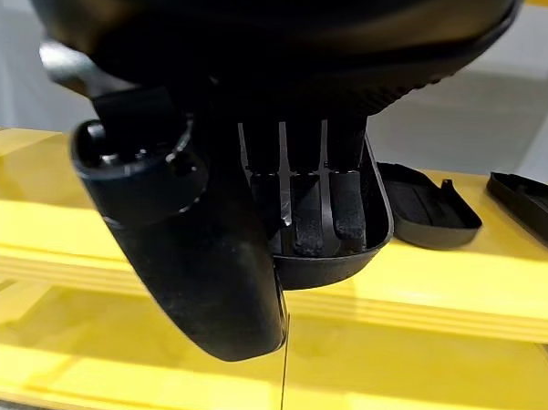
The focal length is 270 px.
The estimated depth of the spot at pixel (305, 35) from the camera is 0.048 m.
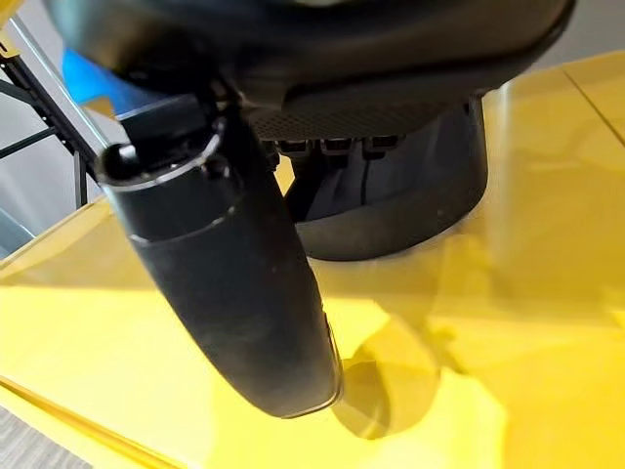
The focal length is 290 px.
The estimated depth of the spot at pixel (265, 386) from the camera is 0.081 m.
